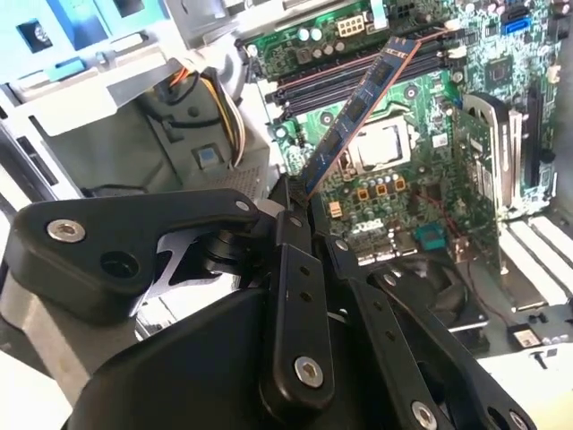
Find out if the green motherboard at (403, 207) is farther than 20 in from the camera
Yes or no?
no
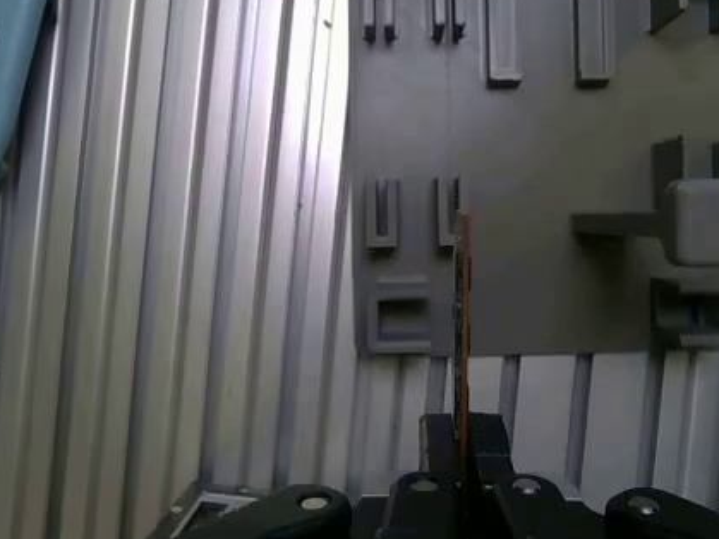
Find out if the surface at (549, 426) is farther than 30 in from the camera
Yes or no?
no
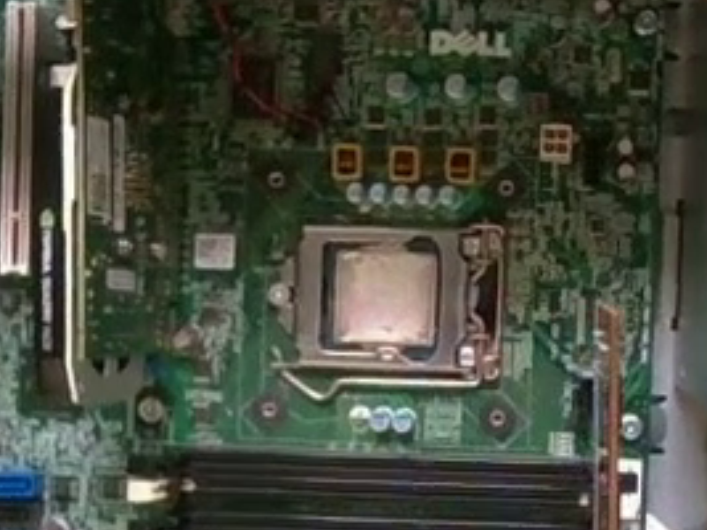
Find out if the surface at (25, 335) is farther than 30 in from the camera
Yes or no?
no
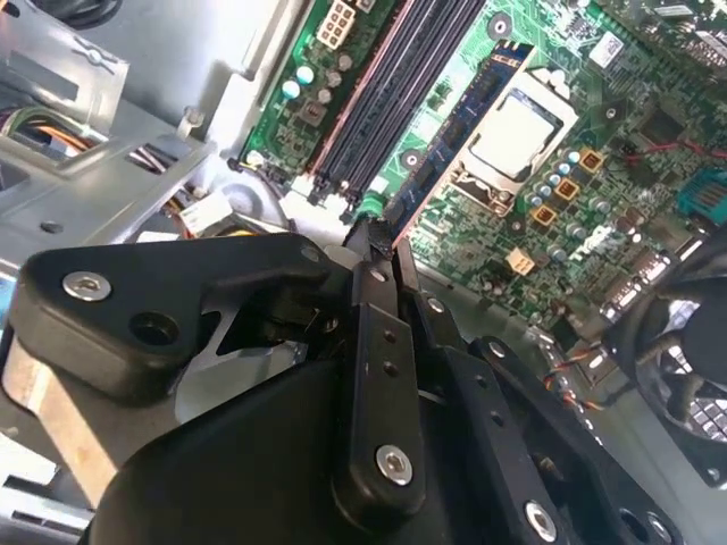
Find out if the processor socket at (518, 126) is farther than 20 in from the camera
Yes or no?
no
